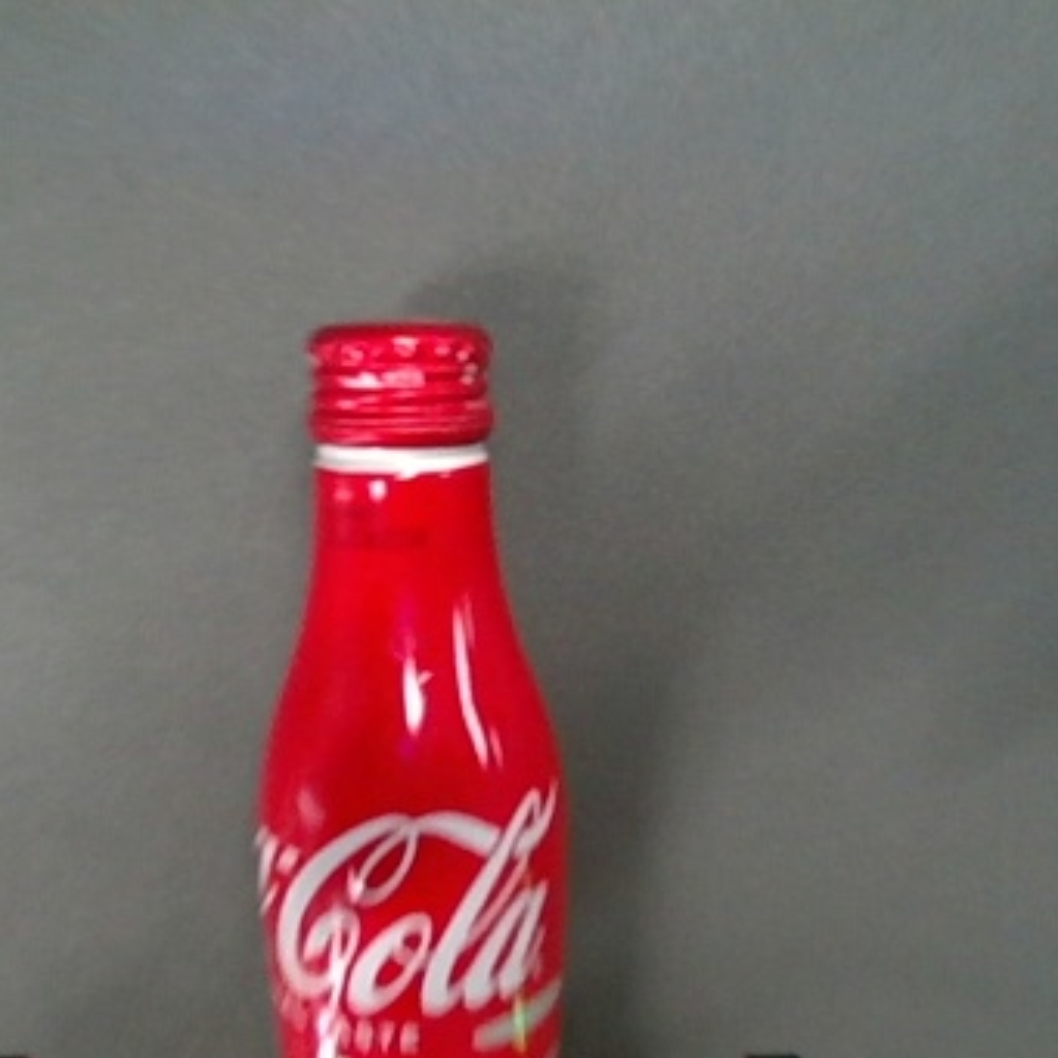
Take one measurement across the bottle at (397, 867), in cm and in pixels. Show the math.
Real span ~ 4.6 cm
Opposite edges: (259, 867), (563, 867)
Span in the image = 563 - 259 = 304 px
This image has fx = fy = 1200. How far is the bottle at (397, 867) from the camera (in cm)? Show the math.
Depth = focal length * real span / span in the image = 1200 * 4.6 / 304 = 18.2 cm
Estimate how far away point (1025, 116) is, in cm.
19.6
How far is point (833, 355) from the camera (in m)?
0.206
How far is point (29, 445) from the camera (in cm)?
20.8
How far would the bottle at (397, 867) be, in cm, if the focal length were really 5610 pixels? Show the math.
Depth = focal length * real span / span in the image = 5610 * 4.6 / 304 = 84.9 cm
